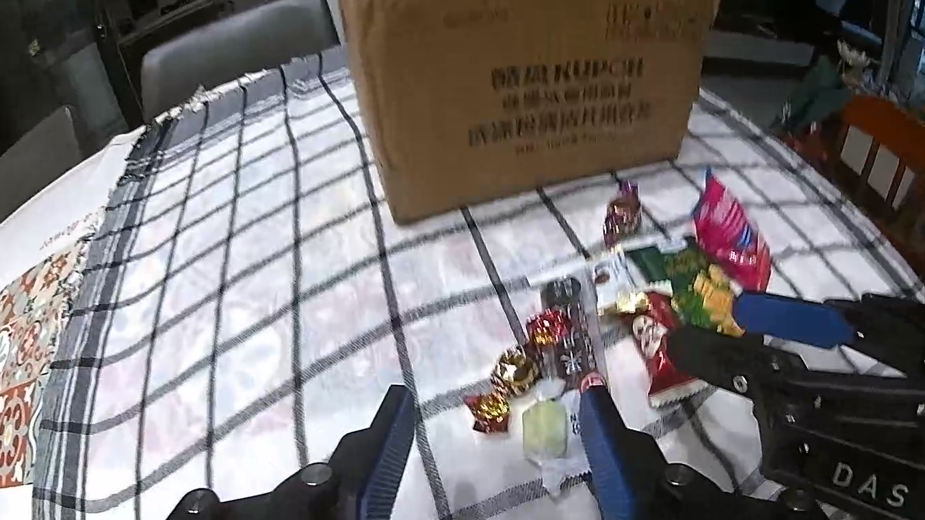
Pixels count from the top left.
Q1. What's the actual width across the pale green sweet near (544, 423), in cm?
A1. 1.9cm

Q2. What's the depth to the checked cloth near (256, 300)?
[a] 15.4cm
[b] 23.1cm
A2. [b] 23.1cm

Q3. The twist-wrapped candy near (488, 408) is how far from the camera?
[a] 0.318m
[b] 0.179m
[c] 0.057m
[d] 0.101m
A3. [b] 0.179m

